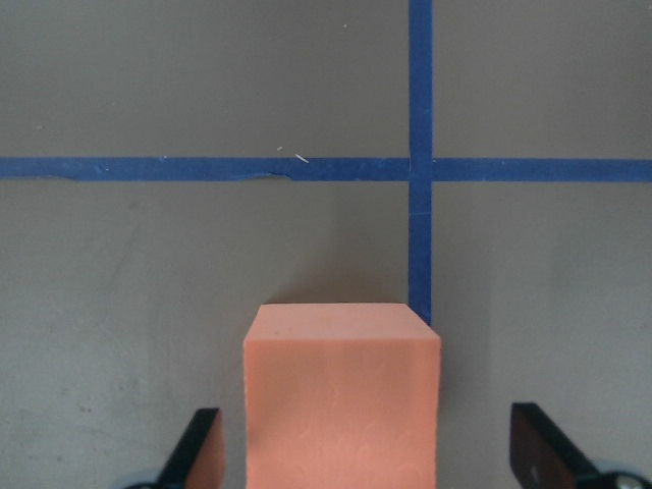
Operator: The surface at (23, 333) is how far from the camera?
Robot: 199 mm.
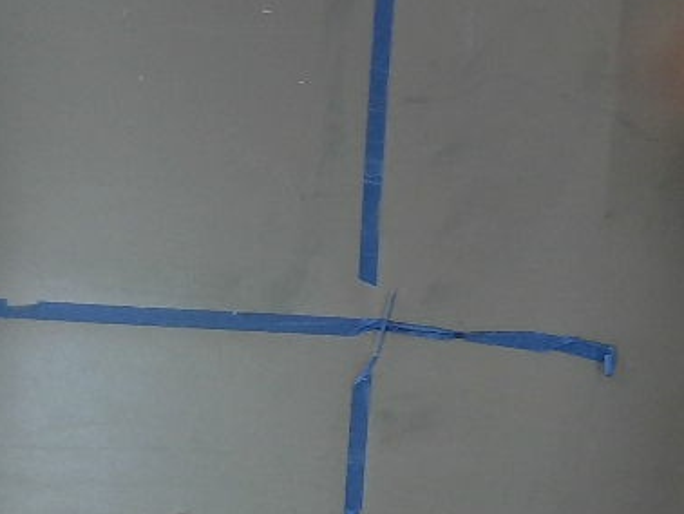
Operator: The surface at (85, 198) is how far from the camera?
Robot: 444 mm.
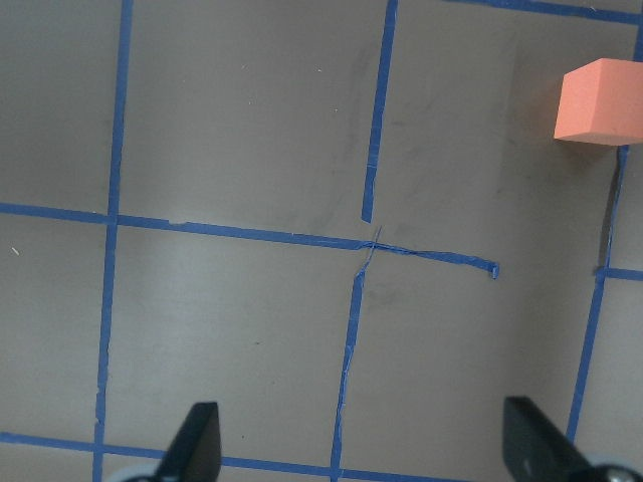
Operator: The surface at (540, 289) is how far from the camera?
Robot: 459 mm.
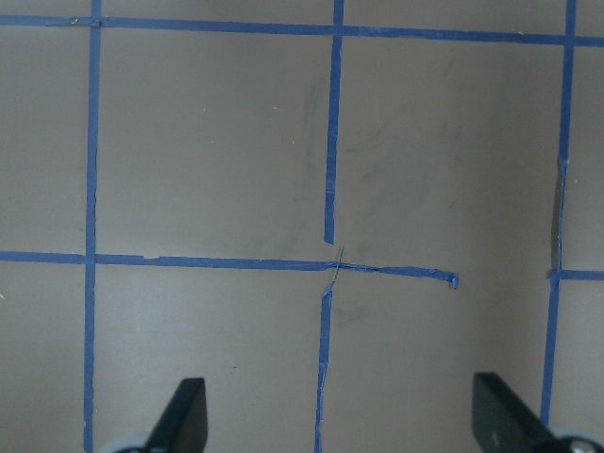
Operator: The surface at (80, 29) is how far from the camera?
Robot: 436 mm.
